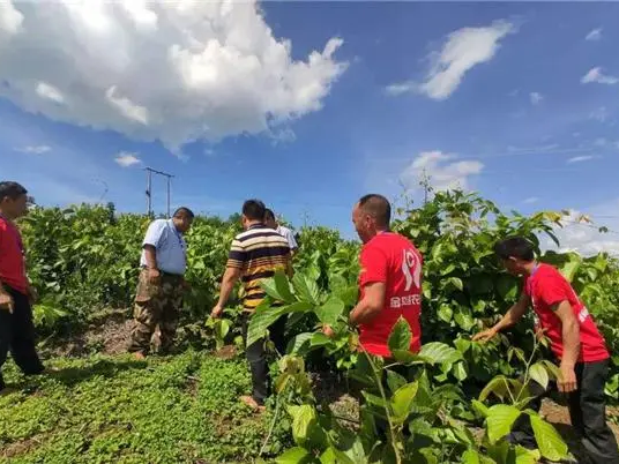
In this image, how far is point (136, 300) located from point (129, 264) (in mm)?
1881

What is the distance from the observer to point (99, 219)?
9.52 metres

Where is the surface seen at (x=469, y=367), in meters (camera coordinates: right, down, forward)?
(1.36, 1.15, 4.13)

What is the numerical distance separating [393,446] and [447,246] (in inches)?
104

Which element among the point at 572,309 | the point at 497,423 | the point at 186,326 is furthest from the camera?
the point at 186,326

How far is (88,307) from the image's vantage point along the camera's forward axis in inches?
281

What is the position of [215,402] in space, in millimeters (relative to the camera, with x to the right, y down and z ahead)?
(-847, 1531, 4309)

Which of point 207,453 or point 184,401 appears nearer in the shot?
point 207,453

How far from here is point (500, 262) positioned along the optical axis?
395cm

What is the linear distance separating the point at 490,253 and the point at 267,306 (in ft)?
8.94

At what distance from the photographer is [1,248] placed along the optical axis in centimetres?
450

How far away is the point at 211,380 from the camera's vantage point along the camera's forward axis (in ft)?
15.7

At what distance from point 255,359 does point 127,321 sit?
3.64 metres

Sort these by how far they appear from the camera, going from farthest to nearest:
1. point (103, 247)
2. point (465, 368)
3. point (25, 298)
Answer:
point (103, 247) > point (25, 298) > point (465, 368)

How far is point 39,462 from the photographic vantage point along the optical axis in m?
3.41

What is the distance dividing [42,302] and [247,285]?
3.56 meters

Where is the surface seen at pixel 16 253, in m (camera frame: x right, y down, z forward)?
(-2.87, 0.21, 4.65)

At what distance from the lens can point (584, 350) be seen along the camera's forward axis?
3415mm

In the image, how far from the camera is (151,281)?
18.6ft

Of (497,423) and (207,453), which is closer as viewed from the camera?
(497,423)

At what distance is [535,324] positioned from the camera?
13.4ft

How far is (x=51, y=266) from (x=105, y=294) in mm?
1059

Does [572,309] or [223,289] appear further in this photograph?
[223,289]
